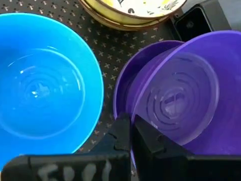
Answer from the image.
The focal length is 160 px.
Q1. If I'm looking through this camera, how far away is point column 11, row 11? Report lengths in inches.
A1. 6.8 inches

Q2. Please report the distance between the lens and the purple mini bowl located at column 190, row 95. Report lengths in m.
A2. 0.144 meters

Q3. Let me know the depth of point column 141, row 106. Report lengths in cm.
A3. 13.2 centimeters

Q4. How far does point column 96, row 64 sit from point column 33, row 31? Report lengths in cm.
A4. 6.2 centimeters

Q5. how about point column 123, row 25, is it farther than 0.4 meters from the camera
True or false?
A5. false

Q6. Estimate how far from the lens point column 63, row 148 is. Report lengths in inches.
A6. 5.2 inches

